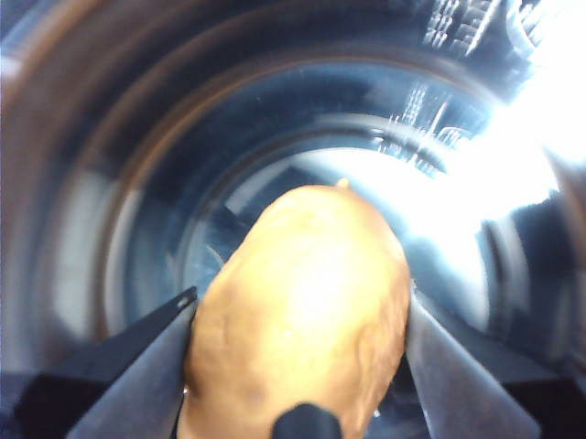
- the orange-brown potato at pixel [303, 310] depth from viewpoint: 94 millimeters
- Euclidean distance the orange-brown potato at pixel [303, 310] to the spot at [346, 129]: 103 millimeters
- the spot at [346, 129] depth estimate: 176 millimeters
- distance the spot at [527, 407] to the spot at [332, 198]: 68 millimeters
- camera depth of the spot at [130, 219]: 162 millimeters
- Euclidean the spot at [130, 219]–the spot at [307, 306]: 98 millimeters
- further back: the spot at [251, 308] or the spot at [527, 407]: The spot at [251, 308]
